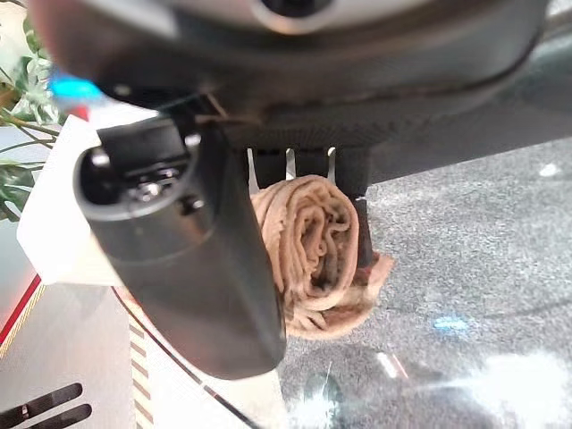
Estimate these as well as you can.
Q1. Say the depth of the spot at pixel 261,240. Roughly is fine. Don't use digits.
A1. Eight centimetres.

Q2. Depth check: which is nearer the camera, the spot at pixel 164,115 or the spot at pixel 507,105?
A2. The spot at pixel 164,115.

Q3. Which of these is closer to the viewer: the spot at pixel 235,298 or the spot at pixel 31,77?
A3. The spot at pixel 235,298.

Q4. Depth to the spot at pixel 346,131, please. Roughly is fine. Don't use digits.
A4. Seven centimetres.

